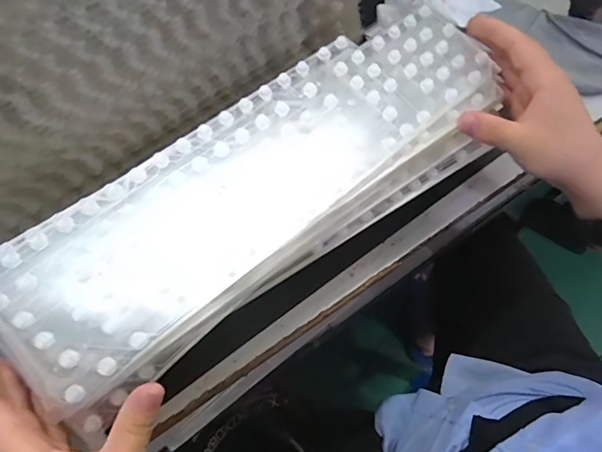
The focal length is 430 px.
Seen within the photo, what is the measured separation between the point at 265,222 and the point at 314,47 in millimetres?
239

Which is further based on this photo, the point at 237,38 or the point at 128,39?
the point at 237,38

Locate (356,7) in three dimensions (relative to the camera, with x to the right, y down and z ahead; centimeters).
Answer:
(6.0, -22.8, 46.2)

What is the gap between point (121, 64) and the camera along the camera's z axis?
325 mm

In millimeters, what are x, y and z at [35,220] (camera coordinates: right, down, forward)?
(-219, -3, 388)

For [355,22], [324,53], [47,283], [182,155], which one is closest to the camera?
[47,283]

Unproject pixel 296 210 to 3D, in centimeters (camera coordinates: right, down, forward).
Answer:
(-0.2, -1.1, 31.7)

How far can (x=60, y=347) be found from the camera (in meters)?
0.281

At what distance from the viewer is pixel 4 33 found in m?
0.267

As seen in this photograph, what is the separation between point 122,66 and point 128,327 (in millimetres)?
181

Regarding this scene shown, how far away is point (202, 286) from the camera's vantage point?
0.983 ft

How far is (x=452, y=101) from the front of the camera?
34.6cm

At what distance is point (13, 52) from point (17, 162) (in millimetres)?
85

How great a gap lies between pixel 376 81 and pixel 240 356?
0.249 metres

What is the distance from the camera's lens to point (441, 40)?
1.194 ft

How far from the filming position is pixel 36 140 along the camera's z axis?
1.077 ft

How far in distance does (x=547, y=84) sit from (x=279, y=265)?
0.246 metres

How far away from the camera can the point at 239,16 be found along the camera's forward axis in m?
0.362

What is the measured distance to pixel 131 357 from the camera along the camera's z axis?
0.278 m

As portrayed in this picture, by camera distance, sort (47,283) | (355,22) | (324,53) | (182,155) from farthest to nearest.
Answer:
1. (355,22)
2. (324,53)
3. (182,155)
4. (47,283)

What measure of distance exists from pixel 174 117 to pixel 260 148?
113 mm

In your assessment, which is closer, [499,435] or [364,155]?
[364,155]

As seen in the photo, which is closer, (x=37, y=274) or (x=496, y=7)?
(x=37, y=274)
